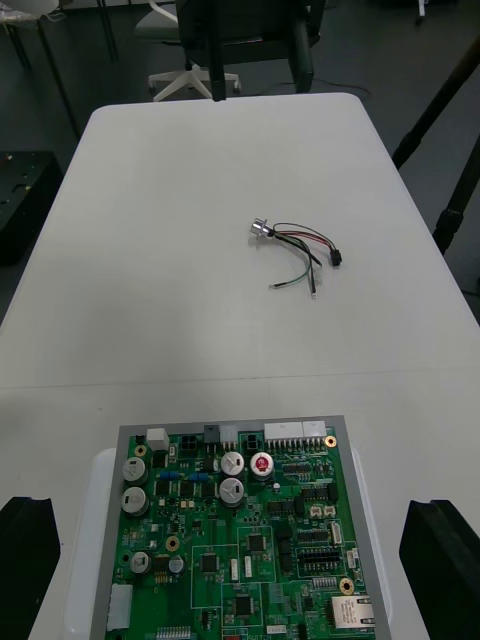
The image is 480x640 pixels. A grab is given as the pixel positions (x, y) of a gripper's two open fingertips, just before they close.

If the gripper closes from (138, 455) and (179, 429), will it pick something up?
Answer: Yes

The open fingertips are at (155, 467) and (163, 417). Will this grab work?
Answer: Yes

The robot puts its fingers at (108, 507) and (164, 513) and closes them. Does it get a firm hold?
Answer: Yes

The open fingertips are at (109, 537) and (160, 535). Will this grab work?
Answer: No

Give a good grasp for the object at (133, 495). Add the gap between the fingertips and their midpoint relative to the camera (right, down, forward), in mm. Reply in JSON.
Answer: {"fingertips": [[97, 506], [179, 504]], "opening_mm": 63, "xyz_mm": [-73, 139, 295]}

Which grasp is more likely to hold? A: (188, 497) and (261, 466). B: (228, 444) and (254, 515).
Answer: B

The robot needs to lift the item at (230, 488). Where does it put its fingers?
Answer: [[232, 444], [232, 522]]

